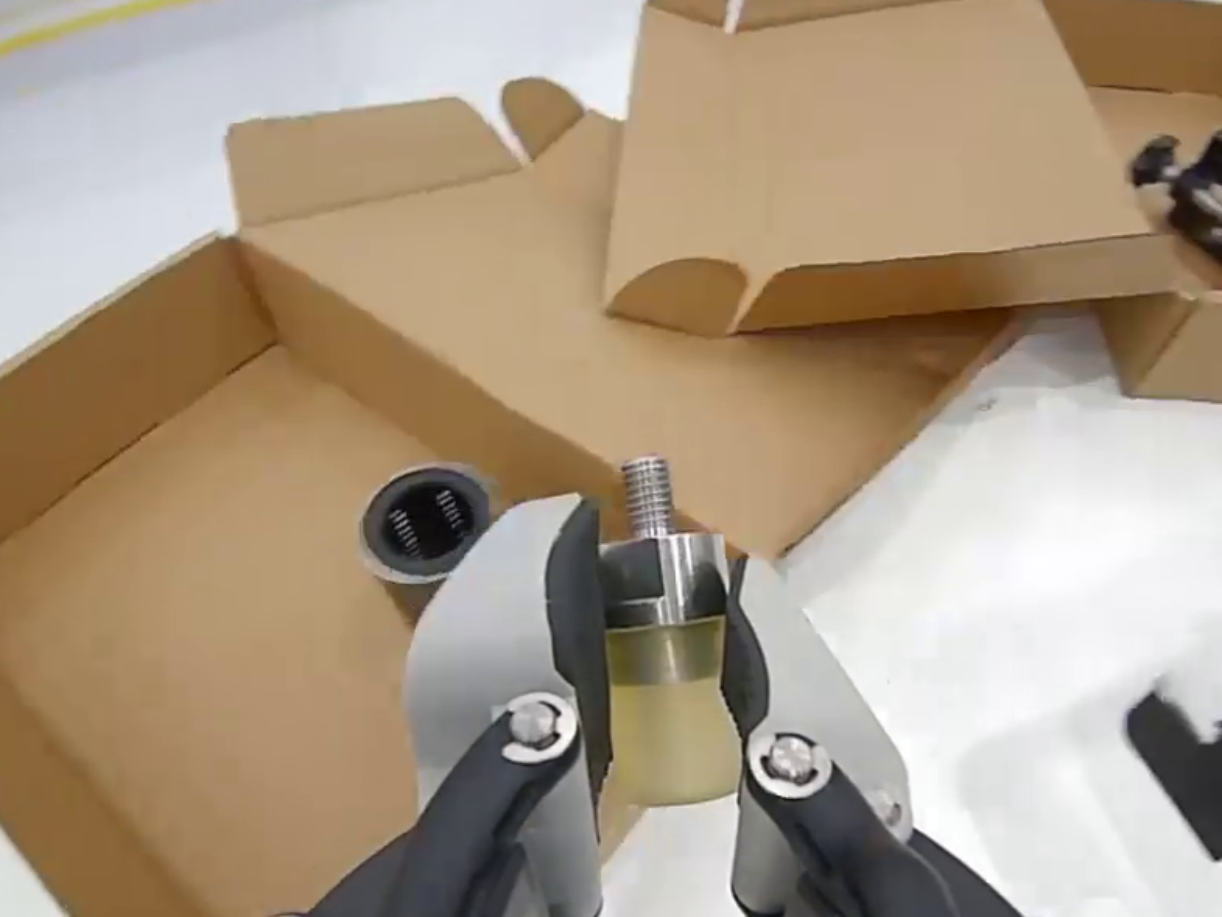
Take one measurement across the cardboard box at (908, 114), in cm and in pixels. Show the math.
Physical span ~ 26.5 cm
Edge pixels: (625, 142), (1086, 98)
Span in pixels = sqrt((1086 - 625)**2 + (142 - 98)**2) = 463 px
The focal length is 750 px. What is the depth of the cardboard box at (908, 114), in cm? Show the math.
Depth = focal length * physical span / span in pixels = 750 * 26.5 / 463 = 42.9 cm
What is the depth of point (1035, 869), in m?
0.27
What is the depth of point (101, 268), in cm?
139.0
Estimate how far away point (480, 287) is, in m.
0.34
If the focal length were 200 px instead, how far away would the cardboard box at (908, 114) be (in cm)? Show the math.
Depth = focal length * physical span / span in pixels = 200 * 26.5 / 463 = 11.4 cm
